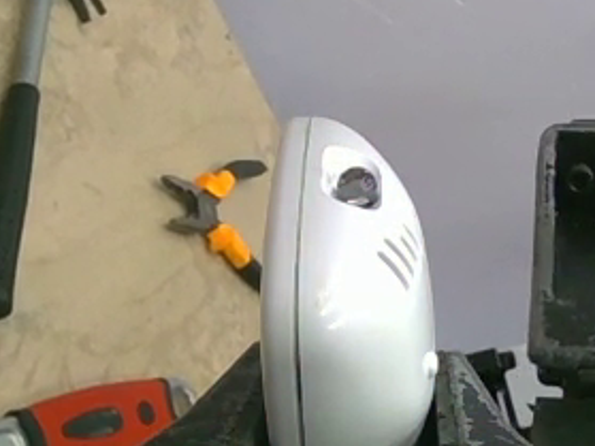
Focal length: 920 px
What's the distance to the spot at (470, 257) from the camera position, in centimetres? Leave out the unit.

83.0

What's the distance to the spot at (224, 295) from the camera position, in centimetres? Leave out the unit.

59.5

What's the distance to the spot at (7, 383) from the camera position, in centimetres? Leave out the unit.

40.8

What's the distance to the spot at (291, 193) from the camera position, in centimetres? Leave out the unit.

10.8

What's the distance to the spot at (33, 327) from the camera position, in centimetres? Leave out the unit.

43.4

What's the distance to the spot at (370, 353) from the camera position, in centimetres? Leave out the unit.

10.1

